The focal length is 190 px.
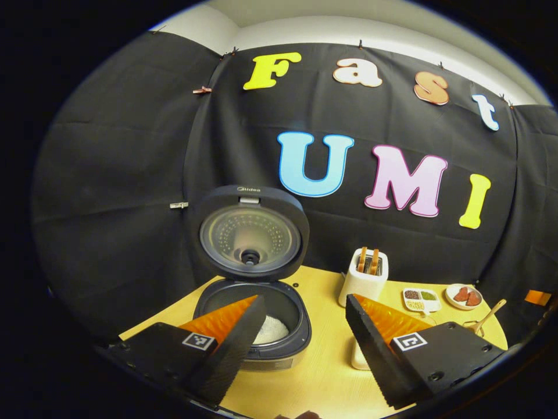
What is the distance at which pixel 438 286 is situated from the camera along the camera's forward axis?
0.533 meters

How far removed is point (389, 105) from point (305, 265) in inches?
36.44

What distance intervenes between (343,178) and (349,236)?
28.5 centimetres

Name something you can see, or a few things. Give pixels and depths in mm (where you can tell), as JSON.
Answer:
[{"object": "spoon", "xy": [494, 309]}, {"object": "shallow pale container", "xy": [359, 357]}, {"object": "dark rice cooker", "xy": [299, 338], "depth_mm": 254}]

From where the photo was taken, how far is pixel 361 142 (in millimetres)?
665

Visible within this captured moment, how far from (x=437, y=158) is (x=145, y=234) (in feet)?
4.486

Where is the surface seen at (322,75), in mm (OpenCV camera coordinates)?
(179, -731, 653)

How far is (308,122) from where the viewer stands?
72.8 centimetres

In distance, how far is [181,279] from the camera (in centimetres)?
92.1

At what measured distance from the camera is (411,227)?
64.7cm

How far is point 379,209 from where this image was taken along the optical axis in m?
0.690

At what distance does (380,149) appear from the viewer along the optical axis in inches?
25.12

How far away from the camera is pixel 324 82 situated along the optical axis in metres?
0.660

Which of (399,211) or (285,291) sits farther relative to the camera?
(399,211)

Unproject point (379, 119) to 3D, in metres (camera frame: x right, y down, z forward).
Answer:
(0.405, -0.436, 0.611)

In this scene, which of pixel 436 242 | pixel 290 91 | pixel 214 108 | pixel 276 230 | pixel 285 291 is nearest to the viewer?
pixel 276 230

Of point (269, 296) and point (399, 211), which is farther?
point (399, 211)

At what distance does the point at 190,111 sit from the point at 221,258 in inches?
35.99
